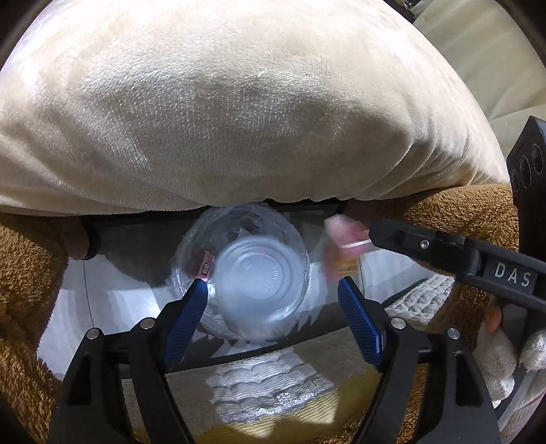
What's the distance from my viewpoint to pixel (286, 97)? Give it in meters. About 0.082 meters.
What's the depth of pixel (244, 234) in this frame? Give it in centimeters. Its depth is about 47.7 centimeters.
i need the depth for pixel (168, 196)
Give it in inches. Somewhere near 5.6 inches.
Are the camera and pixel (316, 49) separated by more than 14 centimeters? No
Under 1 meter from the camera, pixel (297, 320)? Yes
